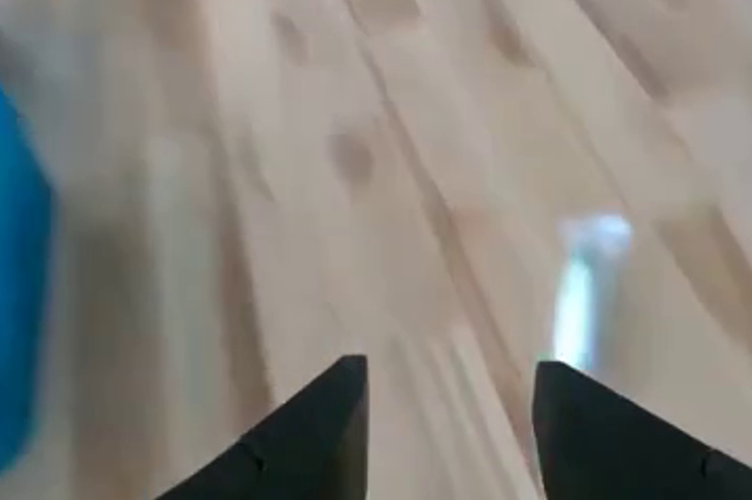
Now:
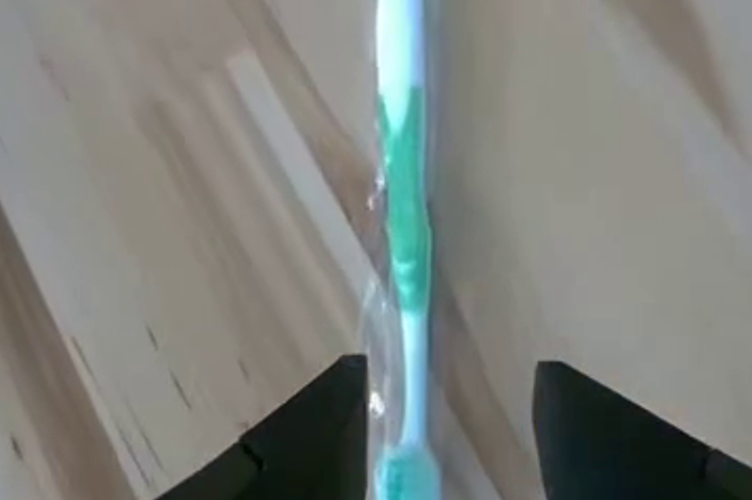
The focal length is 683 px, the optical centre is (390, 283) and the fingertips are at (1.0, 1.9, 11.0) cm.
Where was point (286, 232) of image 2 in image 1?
[474, 449]
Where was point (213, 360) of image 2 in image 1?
out of view
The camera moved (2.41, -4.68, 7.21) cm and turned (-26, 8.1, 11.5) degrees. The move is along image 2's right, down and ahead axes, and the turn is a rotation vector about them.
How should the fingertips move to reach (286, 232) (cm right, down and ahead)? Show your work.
Match in image 1: (474, 449)
Lens distortion: small
Without the rotation = (474, 449) rotated by (26, -8.1, -11.5) degrees = (376, 125)
Parallax in y = 125 - 232 = -107 px
Pixels from centre = 125 - 283 = -158 px
Depth = (focal length * move down - pixels from centre * move ahead) / parallax = (683 * (-4.68) - (-158) * 7.21) / (-107) = (-3196.44 - (-1139.18)) / (-107) = -2057.26 / (-107) = 19.2 cm
Right of the camera = (x - centre x) * depth / focal length = (286 - 390) * 19.2 / 683 = -2.9 cm
Down from the camera = (y - centre y) * depth / focal length = (232 - 283) * 19.2 / 683 = -1.4 cm
Offset = (right, down, depth) - fingertips = (-2.9, -1.4, 19.2) - (1.0, 1.9, 11.0) = (-3.9, -3.3, 8.2) cm
Would closing now pinch that exact spot? no
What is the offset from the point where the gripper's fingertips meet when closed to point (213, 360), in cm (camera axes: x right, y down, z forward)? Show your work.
Match in image 1: out of view, so can't triangulate
Depth: about 19.1 cm
Right of the camera = (x - centre x) * depth / focal length = (213 - 390) * 19.1 / 683 = -4.9 cm
Down from the camera = (y - centre y) * depth / focal length = (360 - 283) * 19.1 / 683 = 2.2 cm
Offset = (right, down, depth) - fingertips = (-4.9, 2.2, 19.1) - (1.0, 1.9, 11.0) = (-5.9, 0.3, 8.1) cm
Would closing now pinch that exact spot? no
